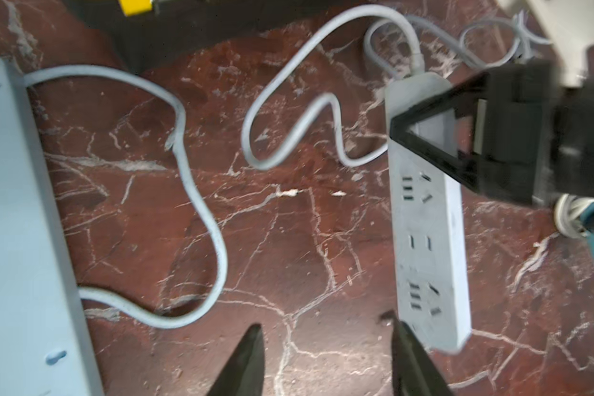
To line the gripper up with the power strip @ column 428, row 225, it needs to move 0.069 m to the right.
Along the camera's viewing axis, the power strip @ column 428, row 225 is 0.218 m out.
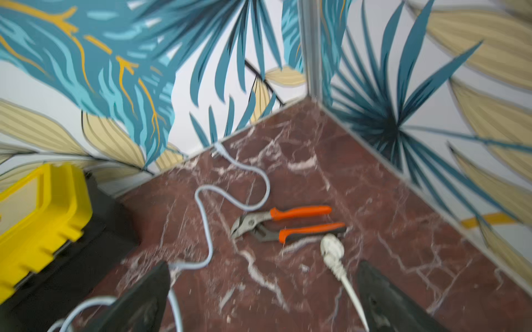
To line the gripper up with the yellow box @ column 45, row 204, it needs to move 0.317 m to the left.
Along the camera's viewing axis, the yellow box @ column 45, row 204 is 0.272 m out.
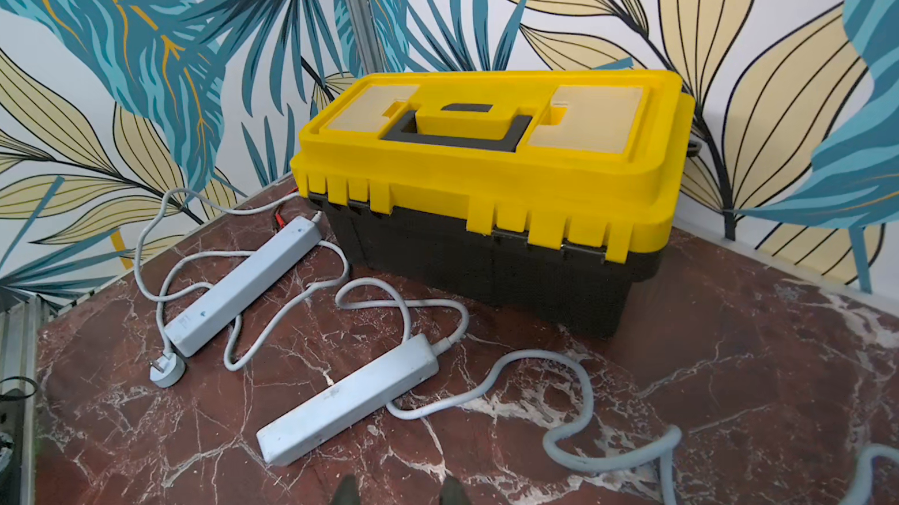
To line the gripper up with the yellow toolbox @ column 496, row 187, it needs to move 0.076 m to the right.
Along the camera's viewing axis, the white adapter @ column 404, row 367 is 0.350 m out.
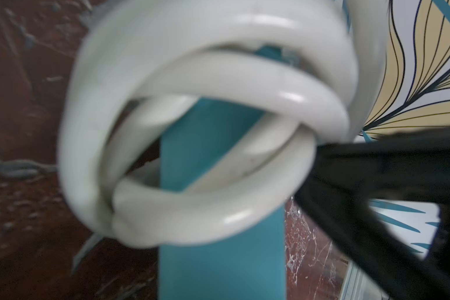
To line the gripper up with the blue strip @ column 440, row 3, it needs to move 0.308 m to the right.
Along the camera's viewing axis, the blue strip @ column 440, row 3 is 0.272 m out.
